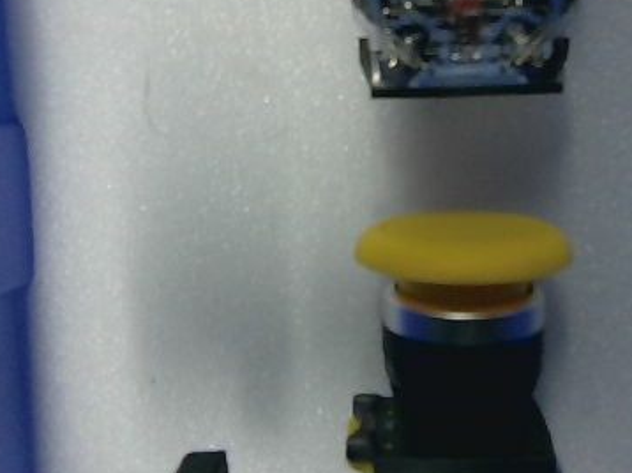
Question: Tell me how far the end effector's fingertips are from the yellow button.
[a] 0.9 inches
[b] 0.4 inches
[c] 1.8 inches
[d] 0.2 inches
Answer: c

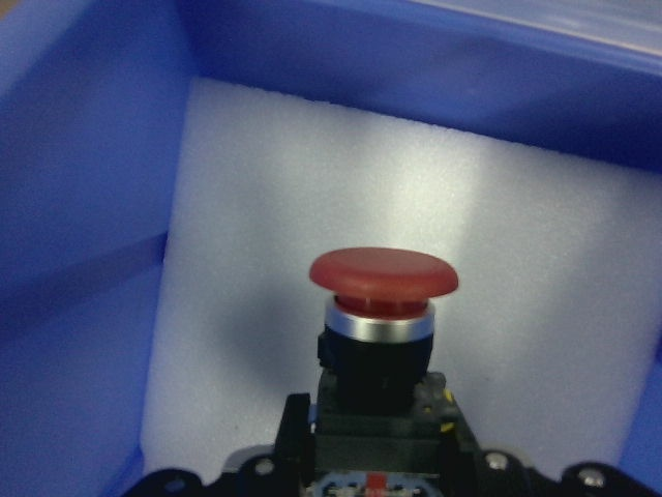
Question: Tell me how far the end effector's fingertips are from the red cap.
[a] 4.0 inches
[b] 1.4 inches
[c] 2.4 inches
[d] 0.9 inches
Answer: c

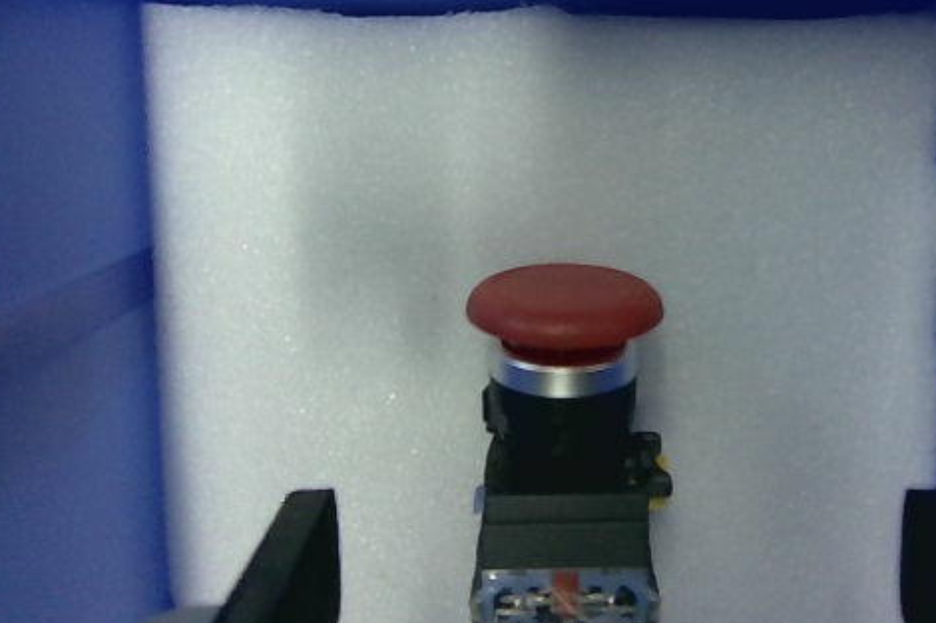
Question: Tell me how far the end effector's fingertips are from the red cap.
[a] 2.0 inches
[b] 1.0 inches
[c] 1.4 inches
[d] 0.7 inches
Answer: c

